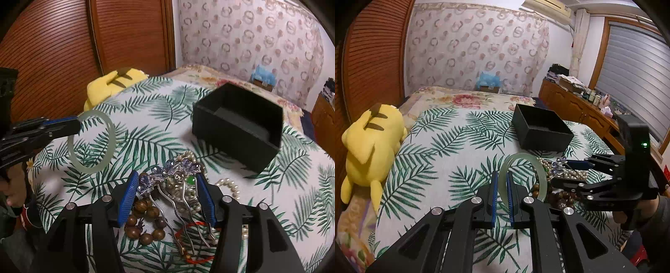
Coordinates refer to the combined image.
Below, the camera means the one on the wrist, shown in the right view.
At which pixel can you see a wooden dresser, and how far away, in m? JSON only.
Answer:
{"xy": [576, 104], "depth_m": 1.469}

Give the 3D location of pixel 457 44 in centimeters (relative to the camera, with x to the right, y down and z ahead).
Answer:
(-67.0, -146.6, 142.7)

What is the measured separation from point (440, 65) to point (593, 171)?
2166mm

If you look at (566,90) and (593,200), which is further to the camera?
(566,90)

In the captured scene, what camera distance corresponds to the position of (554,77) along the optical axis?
1.89 meters

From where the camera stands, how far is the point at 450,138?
26.7cm

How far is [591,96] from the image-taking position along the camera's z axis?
1476 mm

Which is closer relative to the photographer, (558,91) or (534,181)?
(534,181)

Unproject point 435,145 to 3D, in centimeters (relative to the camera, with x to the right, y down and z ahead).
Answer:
(-14.0, 0.4, 24.2)

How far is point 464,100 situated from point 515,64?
129.9cm

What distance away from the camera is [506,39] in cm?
155.2

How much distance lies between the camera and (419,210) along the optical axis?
0.446 feet

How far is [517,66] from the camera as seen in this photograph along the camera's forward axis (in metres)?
1.88

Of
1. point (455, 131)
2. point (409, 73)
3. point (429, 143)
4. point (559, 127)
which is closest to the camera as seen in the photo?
point (429, 143)

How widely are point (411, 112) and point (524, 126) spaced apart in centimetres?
80.8

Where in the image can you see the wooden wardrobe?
(372, 58)

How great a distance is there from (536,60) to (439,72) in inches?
63.29

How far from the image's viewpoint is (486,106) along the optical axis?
3.652 feet

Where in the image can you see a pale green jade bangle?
[541,174]

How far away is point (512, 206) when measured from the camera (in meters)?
0.08

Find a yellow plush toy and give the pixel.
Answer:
(370, 151)
